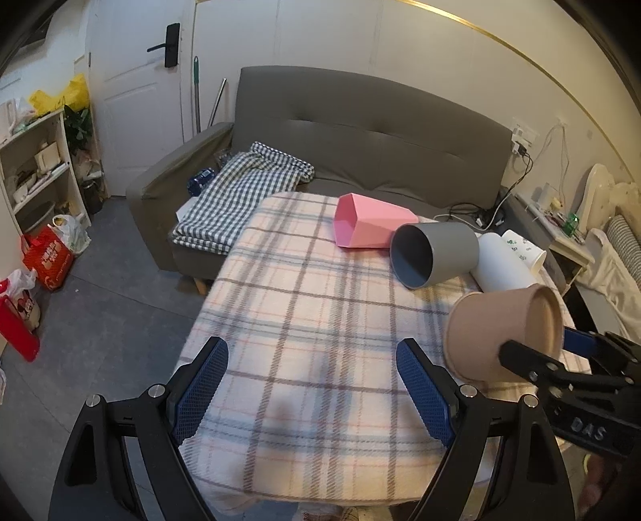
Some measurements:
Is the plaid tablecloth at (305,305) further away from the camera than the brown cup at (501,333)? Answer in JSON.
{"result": true}
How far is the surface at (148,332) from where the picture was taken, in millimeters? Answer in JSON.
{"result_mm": 694}
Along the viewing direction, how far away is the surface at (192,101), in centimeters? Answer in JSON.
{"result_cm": 86.2}
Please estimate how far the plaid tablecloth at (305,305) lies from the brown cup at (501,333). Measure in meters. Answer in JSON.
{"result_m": 0.171}
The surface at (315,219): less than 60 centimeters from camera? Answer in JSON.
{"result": true}
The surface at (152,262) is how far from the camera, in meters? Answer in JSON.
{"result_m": 0.913}
